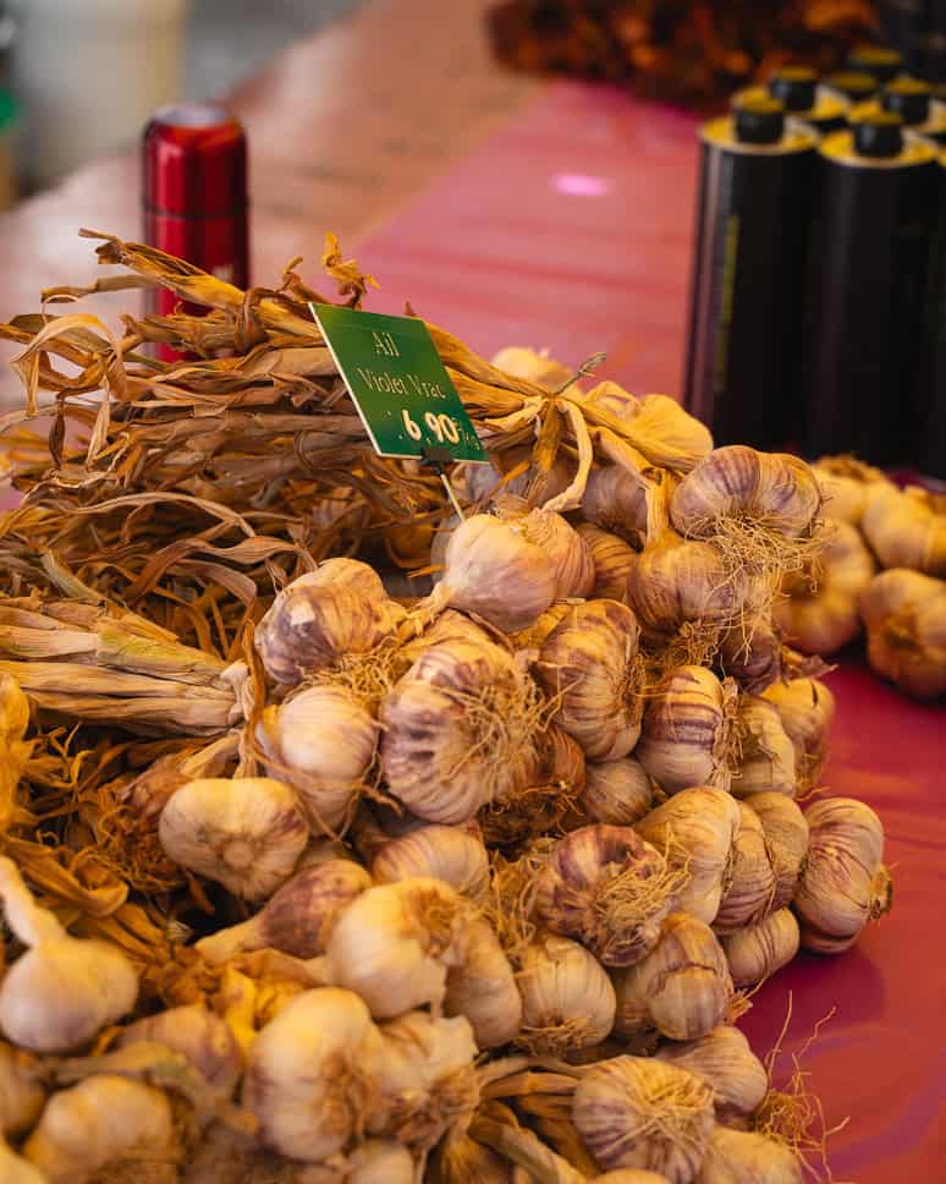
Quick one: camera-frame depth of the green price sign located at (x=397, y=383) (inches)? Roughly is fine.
39
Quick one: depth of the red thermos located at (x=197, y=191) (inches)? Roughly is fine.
56
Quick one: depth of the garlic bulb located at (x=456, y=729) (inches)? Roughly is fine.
34
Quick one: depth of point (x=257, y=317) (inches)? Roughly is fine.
39
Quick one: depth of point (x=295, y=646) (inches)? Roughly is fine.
35
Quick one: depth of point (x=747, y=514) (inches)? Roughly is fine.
39
